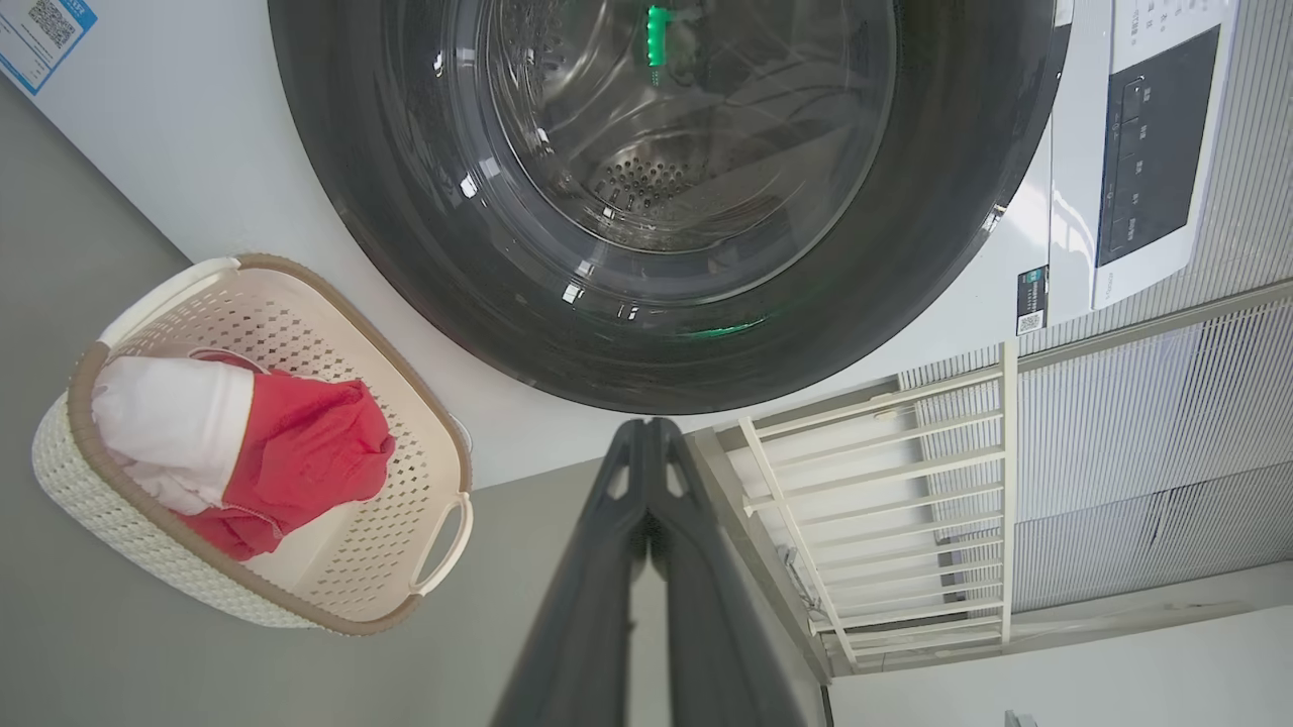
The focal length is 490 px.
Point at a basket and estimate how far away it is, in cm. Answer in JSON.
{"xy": [249, 304], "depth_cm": 38.9}
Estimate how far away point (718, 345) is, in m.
0.399
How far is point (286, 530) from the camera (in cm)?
34.1
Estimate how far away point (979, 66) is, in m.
0.272
